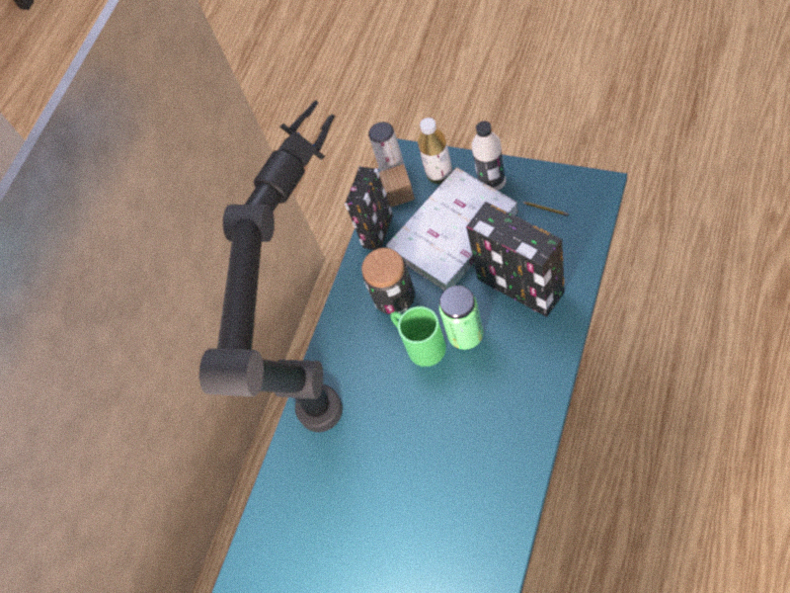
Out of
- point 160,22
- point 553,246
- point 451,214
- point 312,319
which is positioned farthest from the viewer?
point 312,319

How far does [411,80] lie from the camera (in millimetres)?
2951

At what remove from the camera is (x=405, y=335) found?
5.616 feet

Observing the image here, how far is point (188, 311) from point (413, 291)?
54.3cm

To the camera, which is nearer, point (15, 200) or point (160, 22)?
point (15, 200)

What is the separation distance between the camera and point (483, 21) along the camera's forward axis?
301.3 cm

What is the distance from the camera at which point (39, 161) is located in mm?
1480

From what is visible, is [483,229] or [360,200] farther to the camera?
[360,200]

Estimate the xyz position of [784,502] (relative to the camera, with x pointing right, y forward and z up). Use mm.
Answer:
(907, 2134, -479)

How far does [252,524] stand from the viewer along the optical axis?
1646mm

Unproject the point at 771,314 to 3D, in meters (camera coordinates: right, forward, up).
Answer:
(0.968, 2.355, -0.047)

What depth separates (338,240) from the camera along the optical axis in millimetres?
2711

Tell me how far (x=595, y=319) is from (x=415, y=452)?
0.956 metres

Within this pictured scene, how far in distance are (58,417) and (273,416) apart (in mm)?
876

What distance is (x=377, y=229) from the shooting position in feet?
5.999

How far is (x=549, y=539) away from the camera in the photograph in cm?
219.3

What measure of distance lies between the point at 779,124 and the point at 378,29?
1309 mm
